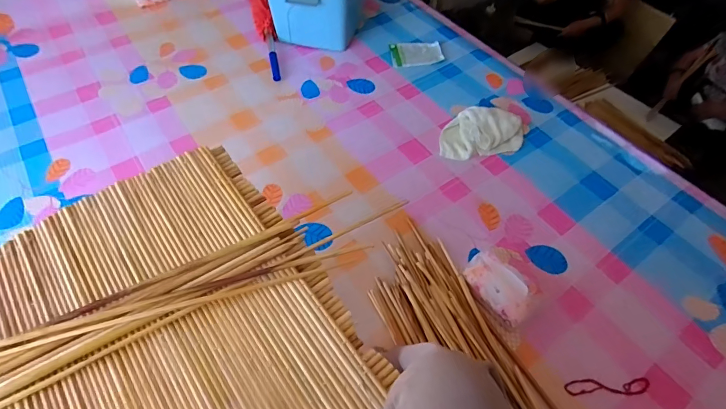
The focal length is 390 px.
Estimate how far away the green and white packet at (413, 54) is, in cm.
128.1
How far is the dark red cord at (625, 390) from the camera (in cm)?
74.8
